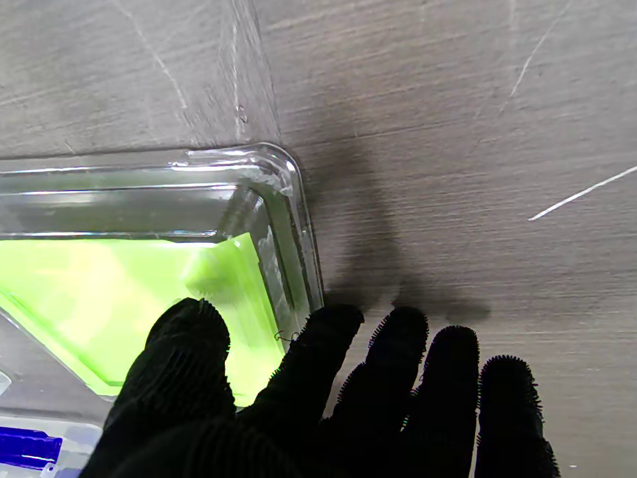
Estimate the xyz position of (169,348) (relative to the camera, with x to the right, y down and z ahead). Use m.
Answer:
(-0.034, 0.025, 0.080)

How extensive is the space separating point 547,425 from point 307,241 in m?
0.206

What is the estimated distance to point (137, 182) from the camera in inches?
4.70

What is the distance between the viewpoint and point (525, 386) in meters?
0.116

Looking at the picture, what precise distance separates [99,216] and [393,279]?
0.108 m

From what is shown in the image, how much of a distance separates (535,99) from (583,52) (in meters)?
0.012

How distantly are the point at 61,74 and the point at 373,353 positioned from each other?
4.97 inches

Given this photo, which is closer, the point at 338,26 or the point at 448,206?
the point at 338,26

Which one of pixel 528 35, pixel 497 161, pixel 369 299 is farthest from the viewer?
pixel 369 299

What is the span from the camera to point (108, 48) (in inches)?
3.76

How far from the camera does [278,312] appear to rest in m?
0.133

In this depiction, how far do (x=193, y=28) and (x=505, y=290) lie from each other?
0.135 meters

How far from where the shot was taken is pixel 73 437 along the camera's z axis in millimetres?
333

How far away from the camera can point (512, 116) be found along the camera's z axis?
3.72 inches

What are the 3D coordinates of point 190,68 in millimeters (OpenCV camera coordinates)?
(-34, -45, 97)

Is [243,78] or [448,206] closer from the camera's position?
[243,78]

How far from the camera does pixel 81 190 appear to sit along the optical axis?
0.128 meters

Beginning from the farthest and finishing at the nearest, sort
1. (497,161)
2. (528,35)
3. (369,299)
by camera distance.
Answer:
(369,299), (497,161), (528,35)

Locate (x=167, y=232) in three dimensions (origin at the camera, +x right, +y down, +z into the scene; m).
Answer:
(-0.045, -0.002, 0.108)

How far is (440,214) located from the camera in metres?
0.119

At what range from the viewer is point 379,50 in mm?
88

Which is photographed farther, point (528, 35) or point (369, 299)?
point (369, 299)

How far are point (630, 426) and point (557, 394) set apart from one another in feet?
0.208
